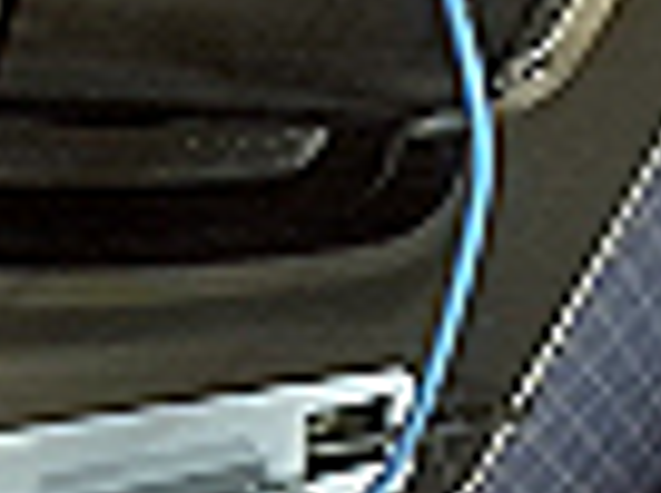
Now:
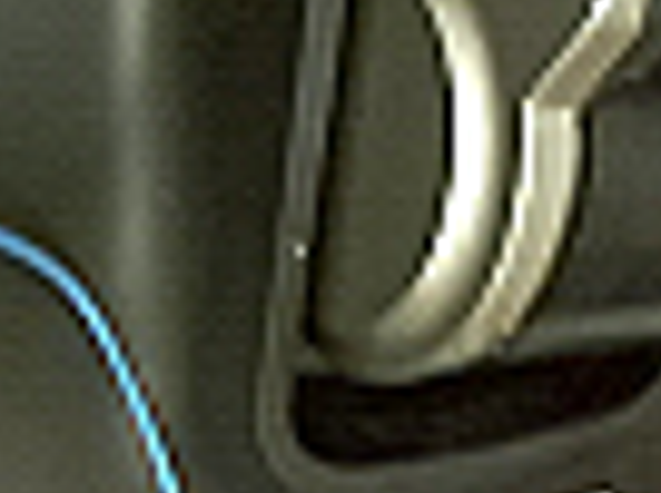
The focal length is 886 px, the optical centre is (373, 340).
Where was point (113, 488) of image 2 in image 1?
out of view
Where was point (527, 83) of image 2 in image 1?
out of view
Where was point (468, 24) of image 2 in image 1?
out of view
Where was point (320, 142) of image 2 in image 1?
out of view
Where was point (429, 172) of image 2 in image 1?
out of view
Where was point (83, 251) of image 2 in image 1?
out of view
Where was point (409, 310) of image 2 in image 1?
out of view
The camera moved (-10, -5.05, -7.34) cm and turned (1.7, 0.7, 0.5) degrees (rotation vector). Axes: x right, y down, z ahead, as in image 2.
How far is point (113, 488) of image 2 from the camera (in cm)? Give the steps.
Match in image 1: out of view, so can't triangulate
Depth by eye ≈ 25.2 cm
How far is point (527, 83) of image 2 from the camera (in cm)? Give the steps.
Match in image 1: out of view, so can't triangulate
Depth by eye ≈ 18.7 cm
